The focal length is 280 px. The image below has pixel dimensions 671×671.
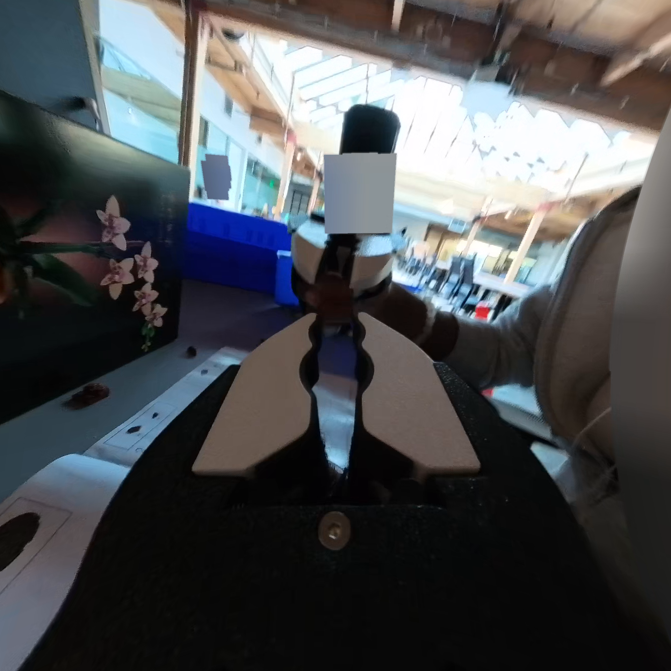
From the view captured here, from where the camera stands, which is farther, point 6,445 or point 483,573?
point 6,445

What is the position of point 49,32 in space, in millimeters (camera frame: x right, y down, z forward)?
(-264, -280, 260)

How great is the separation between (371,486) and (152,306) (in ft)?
0.876

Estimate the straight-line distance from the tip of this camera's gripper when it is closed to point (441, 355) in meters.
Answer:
0.221

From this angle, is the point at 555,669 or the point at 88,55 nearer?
the point at 555,669

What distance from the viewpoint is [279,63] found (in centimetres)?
434.8

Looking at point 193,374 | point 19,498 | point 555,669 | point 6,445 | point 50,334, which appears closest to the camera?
point 555,669

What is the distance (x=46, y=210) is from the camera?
0.565 feet

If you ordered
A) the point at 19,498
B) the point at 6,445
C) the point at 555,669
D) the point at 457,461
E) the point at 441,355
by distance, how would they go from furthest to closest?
the point at 441,355 → the point at 6,445 → the point at 19,498 → the point at 457,461 → the point at 555,669

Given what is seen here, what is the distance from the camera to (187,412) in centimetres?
7.8

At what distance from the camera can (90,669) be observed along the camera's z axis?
37 mm

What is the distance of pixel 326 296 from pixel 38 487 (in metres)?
0.178

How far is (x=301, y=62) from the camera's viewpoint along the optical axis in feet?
13.994

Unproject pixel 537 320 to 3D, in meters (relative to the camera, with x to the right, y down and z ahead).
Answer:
(0.233, -0.017, 0.325)

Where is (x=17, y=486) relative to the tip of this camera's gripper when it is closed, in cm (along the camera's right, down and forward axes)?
(-17.2, 9.1, 0.8)

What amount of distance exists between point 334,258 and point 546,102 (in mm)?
4823

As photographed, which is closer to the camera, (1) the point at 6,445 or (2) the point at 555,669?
(2) the point at 555,669

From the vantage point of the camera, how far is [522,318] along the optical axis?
1.108 ft

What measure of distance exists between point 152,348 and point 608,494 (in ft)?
1.483

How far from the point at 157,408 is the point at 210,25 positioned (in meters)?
5.478

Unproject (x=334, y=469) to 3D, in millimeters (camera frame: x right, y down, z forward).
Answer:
(0, 102, 213)

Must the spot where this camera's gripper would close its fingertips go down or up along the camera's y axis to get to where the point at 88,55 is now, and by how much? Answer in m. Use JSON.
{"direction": "up", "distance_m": 0.285}

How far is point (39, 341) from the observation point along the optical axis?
0.190 meters

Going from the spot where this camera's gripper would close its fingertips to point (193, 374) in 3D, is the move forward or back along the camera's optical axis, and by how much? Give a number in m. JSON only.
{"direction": "forward", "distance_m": 0.145}

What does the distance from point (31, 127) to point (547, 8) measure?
15.446 feet

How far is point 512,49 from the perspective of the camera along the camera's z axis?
3177mm

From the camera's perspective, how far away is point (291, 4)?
3221 millimetres
